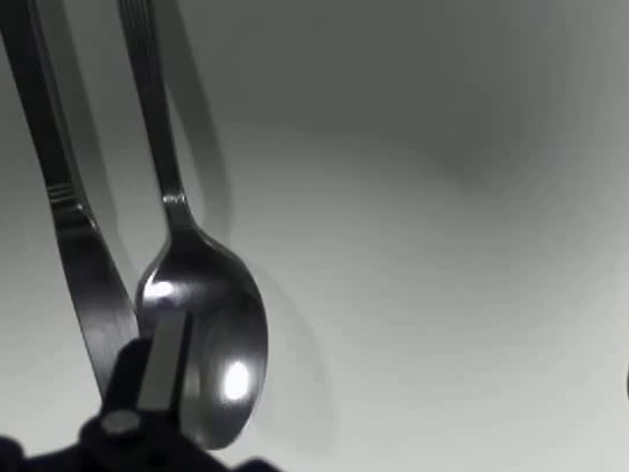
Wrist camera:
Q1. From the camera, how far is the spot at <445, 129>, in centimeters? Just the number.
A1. 23

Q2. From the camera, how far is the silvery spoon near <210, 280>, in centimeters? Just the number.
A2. 24

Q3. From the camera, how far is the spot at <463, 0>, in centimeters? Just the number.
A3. 22

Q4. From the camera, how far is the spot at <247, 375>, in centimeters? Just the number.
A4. 24

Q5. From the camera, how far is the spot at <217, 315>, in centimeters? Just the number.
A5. 24

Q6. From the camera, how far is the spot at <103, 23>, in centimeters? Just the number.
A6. 23

